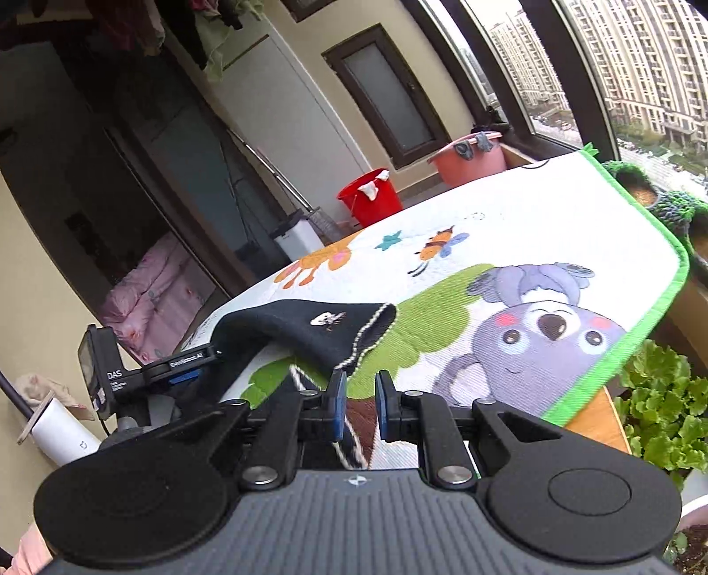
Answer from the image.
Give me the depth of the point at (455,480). 5.3 cm
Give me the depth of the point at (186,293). 194.4 cm
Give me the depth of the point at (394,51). 166.3 cm
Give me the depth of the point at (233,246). 203.0 cm
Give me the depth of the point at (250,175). 214.3 cm
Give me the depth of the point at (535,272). 25.4 cm
